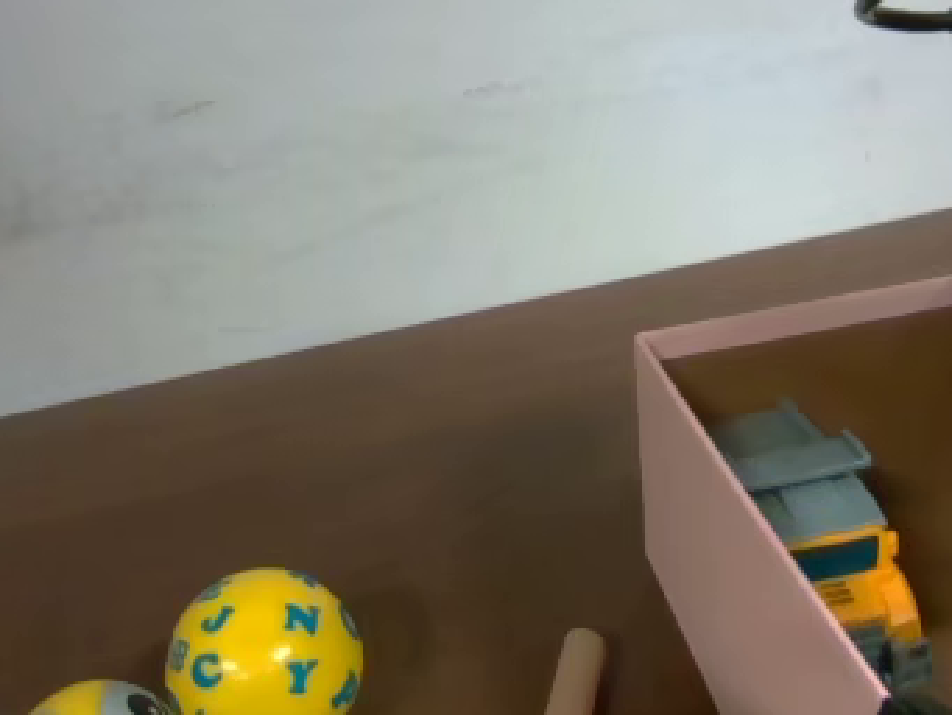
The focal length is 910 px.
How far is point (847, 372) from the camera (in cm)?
33.0
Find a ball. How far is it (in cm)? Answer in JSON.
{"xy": [263, 649], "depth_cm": 28.1}
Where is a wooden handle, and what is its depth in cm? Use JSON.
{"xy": [582, 660], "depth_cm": 31.3}
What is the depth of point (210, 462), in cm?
50.7
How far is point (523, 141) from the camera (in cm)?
58.0
